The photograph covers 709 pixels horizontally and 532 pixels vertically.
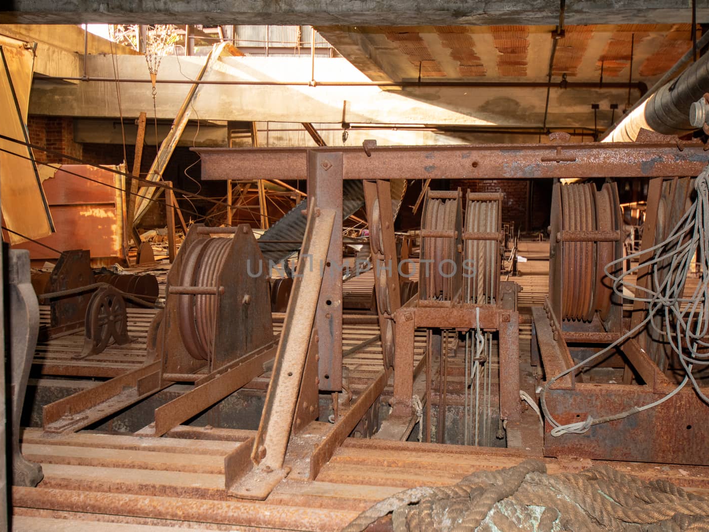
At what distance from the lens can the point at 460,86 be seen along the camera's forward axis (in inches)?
511

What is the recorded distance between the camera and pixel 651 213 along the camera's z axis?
14.0 ft

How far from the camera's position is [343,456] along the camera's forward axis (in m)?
3.15

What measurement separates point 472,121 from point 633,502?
1138 centimetres

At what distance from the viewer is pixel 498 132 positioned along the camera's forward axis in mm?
14622

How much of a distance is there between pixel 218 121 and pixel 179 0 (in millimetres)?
9550

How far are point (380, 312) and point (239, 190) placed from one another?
12308 mm

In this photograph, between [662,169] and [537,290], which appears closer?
[662,169]

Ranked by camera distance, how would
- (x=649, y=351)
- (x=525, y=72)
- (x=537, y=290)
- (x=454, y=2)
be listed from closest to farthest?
1. (x=649, y=351)
2. (x=454, y=2)
3. (x=537, y=290)
4. (x=525, y=72)

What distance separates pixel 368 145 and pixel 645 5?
11.7ft

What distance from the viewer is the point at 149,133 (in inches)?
664

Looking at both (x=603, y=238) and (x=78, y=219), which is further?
(x=78, y=219)

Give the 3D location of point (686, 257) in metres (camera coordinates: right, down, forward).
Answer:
(1.72, -0.04, 3.33)

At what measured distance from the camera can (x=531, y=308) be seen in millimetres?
6373

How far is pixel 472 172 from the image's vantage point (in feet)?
13.1

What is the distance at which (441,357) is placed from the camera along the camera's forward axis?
507 centimetres

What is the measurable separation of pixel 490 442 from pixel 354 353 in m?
1.75

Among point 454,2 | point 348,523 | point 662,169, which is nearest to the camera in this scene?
point 348,523

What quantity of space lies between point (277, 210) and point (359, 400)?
52.5ft

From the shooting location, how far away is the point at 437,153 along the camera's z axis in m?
4.05

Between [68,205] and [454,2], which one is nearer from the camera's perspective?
[454,2]

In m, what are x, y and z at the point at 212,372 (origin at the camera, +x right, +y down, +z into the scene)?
(-1.00, 0.75, 4.55)

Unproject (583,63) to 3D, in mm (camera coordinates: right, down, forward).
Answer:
(3927, -3481, 11039)
